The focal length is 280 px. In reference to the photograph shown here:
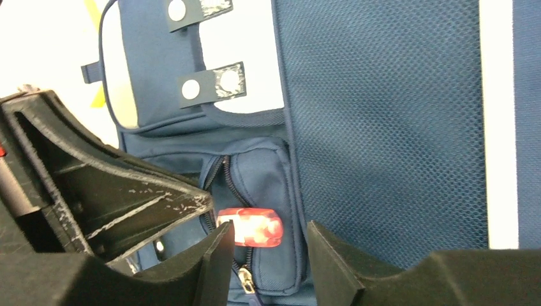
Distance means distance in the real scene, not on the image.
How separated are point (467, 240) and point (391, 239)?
3.5cm

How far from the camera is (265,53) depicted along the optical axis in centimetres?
17.9

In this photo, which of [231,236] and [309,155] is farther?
[309,155]

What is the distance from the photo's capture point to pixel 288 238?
0.180 meters

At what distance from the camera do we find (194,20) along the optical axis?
0.669 ft

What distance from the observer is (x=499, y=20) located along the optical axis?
0.361 feet

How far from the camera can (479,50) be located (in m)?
0.115

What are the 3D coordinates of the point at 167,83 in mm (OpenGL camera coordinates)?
(-89, 61, -228)

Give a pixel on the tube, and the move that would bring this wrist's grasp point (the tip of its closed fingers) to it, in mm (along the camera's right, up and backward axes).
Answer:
[269, 239], offset (-1, -14, -22)

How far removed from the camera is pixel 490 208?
0.399ft

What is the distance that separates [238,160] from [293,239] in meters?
0.065

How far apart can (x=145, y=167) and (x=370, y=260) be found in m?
0.150

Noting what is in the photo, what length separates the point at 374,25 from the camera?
138 mm

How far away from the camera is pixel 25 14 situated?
20.39 inches

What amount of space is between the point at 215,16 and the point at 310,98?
0.097 meters

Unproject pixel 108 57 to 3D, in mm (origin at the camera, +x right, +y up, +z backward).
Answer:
(-166, 99, -272)

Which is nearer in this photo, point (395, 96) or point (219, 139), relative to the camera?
point (395, 96)

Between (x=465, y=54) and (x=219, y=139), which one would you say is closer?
(x=465, y=54)
